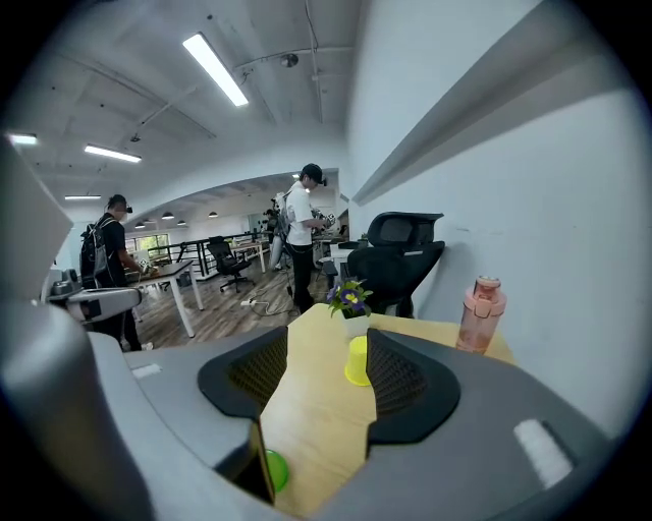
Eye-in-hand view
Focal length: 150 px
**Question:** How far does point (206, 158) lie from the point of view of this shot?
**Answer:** 2578 millimeters

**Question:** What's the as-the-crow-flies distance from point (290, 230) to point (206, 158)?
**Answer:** 3286 millimeters

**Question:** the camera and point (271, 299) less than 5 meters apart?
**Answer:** yep

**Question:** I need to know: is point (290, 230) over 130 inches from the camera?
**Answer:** nope

